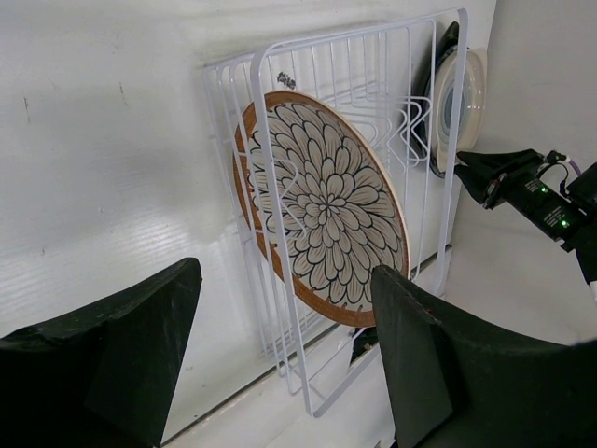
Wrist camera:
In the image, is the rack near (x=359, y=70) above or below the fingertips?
above
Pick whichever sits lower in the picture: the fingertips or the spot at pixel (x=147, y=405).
the spot at pixel (x=147, y=405)
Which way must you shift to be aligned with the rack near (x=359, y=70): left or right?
right
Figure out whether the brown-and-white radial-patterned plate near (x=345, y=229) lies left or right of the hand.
right
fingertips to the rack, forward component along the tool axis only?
about 0.374 metres
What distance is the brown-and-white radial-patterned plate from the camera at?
about 0.313 metres
